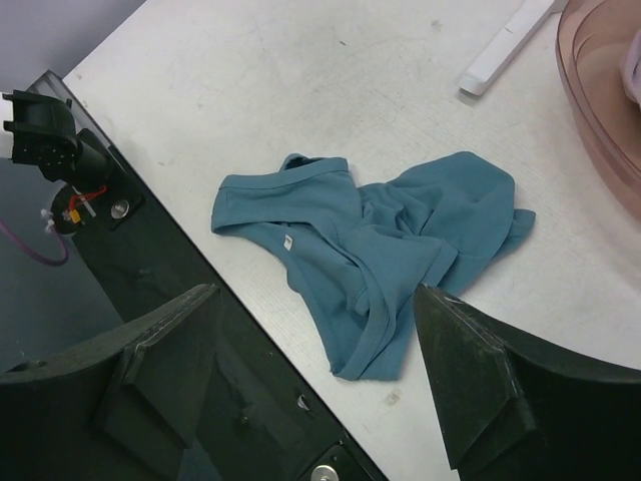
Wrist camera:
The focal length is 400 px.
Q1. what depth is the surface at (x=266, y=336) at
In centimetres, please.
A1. I'd say 45.9 cm.

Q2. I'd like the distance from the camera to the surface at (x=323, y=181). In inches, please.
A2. Approximately 17.8 in.

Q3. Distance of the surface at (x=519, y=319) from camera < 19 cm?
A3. no

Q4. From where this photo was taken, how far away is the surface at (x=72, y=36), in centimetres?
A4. I'd estimate 72.2 cm.

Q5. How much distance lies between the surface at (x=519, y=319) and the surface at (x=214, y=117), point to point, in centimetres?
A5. 48.1 cm or so.

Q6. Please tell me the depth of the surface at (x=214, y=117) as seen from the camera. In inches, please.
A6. The depth is 23.0 in.

